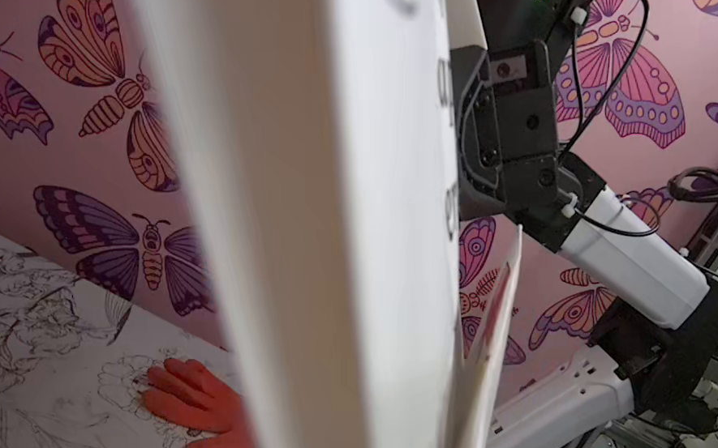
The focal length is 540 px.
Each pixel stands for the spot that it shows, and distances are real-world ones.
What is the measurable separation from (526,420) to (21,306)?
1.922 feet

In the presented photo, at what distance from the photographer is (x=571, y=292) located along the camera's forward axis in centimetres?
72.3

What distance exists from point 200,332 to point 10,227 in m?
0.288

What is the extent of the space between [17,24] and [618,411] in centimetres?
82.5

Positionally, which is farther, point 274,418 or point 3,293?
point 3,293

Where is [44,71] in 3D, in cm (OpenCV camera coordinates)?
(-38.8, -17.0, 79.7)

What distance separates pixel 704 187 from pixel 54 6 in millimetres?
833

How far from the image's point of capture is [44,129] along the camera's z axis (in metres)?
0.812

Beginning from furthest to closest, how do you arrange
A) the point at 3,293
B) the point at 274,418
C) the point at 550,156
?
the point at 3,293 > the point at 550,156 > the point at 274,418

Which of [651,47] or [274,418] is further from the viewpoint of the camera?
[651,47]

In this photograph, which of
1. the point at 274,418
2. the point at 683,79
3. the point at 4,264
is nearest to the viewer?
the point at 274,418

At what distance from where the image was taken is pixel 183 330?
83.4cm

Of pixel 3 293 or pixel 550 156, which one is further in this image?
pixel 3 293

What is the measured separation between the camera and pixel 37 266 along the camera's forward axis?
0.776 m

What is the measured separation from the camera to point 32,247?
2.800 feet

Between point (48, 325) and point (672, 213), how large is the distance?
0.773m

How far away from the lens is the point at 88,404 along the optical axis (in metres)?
0.595

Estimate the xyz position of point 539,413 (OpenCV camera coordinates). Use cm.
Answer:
(16.9, 16.6, 47.3)

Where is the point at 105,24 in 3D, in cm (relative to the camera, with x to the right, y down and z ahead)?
(-30.1, -21.8, 77.0)

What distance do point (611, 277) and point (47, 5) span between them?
2.412 ft

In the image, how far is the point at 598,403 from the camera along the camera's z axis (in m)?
0.459

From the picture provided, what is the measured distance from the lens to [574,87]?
0.674 m

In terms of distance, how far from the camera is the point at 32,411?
559 mm
